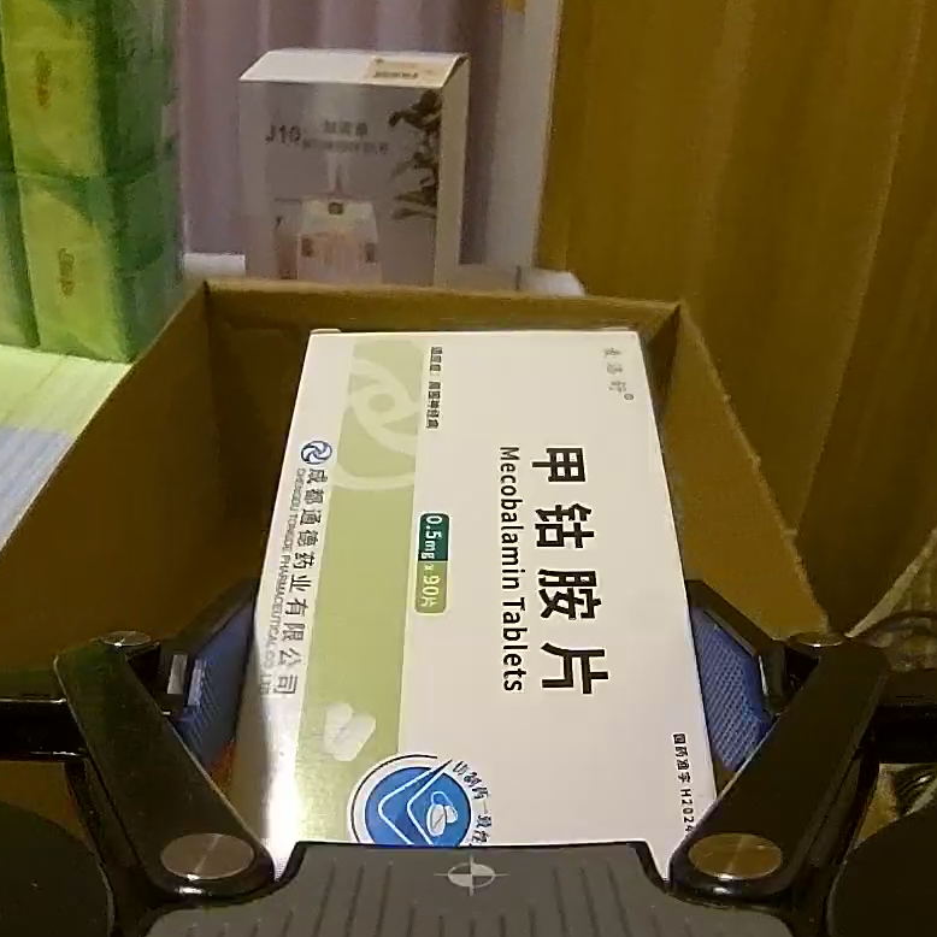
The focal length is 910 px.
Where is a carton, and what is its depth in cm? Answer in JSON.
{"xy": [348, 142], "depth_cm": 54.5}
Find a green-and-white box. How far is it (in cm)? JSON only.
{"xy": [475, 637], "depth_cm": 12.2}
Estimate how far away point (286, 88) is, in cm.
53.5
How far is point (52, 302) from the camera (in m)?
0.556
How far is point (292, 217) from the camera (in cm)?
57.4
